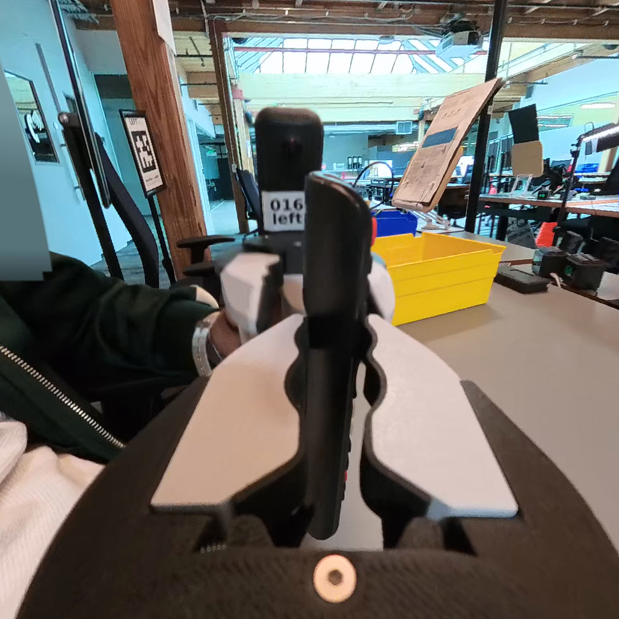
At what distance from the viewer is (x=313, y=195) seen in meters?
0.109

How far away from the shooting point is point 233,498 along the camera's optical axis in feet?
0.208

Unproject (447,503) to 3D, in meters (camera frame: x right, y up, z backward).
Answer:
(0.026, -0.037, -0.060)

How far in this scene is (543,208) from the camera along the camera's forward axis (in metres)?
2.364

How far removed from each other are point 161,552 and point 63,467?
242mm

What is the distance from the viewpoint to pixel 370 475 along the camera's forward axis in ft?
0.233

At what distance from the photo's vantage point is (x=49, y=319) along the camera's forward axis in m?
0.364

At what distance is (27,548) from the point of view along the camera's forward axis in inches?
7.12

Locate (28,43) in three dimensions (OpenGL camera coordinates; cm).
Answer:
(-289.5, 272.7, -415.8)

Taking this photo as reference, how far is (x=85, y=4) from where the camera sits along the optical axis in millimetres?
4720

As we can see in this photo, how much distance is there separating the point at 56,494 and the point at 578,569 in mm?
263

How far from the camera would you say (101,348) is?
37.9 cm

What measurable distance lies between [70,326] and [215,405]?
36.1 cm

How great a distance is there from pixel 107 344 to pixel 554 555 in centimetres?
41.4

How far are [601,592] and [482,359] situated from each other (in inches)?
16.81

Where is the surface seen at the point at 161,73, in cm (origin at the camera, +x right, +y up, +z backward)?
(-62.3, 99.8, -165.3)

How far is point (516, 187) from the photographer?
3.171 meters
